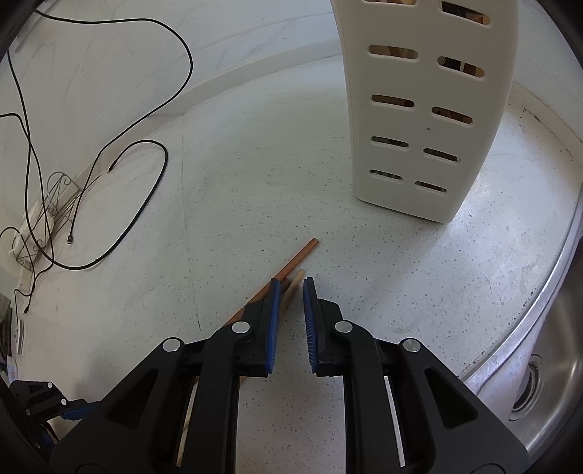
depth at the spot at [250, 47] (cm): 29.2
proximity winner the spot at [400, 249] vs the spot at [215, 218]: spot at [400, 249]
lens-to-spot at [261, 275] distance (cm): 14.4
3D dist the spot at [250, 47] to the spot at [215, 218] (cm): 33.3
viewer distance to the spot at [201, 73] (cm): 30.0
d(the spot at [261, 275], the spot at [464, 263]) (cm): 13.6
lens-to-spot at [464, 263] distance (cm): 11.3
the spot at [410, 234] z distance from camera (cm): 13.4
